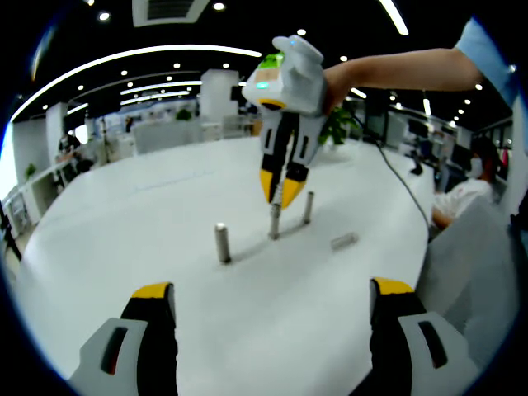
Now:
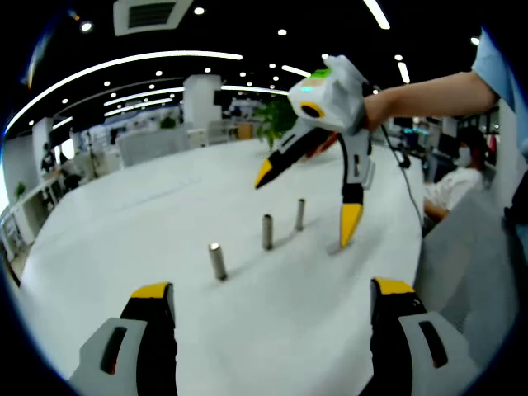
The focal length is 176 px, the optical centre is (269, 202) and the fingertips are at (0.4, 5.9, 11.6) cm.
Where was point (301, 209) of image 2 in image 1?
[310, 202]
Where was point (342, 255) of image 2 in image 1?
[347, 251]
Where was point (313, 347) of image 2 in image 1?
[312, 340]
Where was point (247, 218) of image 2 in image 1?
[256, 208]
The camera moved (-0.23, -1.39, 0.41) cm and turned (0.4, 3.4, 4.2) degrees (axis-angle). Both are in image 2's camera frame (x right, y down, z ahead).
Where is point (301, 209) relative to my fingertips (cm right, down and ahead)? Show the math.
Match in image 1: (310, 202)
Lens distortion: small
With the camera's turn undone = (310, 202) rotated by (-0.4, -3.4, -4.2) degrees = (299, 201)
Parallax in y = 201 - 209 = -8 px, too small to triangulate
Estimated depth ~ 28.4 cm
Right of the camera ~ 5.3 cm
Down from the camera ~ 1.3 cm
Offset = (right, down, depth) - fingertips = (5.3, 1.3, 28.4) - (0.4, 5.9, 11.6) = (4.9, -4.6, 16.8) cm
Between the fingers? no
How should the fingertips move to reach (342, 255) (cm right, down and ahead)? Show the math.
Match in image 1: (347, 251)
Lens distortion: small
With the camera's turn undone = (347, 251) rotated by (-0.4, -3.4, -4.2) degrees = (338, 246)
Parallax in y = 246 - 255 = -9 px, too small to triangulate
Estimated depth ~ 24.4 cm
Right of the camera ~ 11.2 cm
Down from the camera ~ 8.1 cm
Offset = (right, down, depth) - fingertips = (11.2, 8.1, 24.4) - (0.4, 5.9, 11.6) = (10.8, 2.2, 12.8) cm
Between the fingers? no
